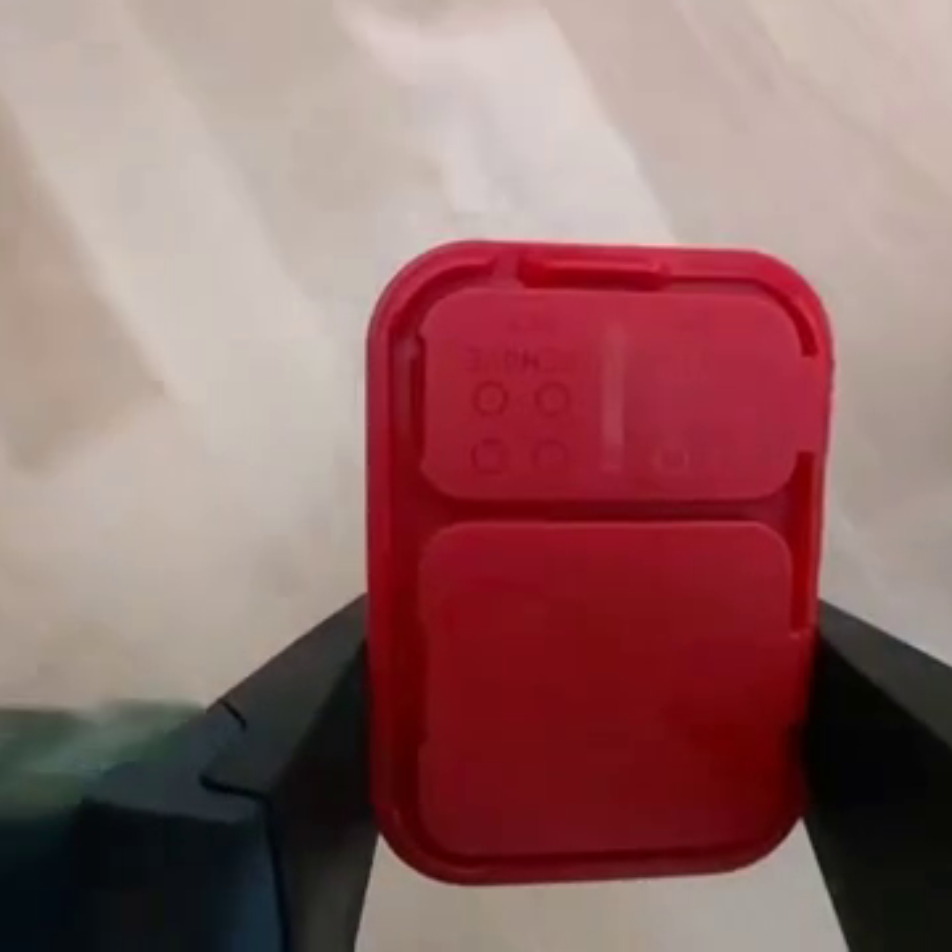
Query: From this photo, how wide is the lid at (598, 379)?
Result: Looks like 1.7 inches.
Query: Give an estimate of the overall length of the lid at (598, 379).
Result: Approximately 2.5 inches.
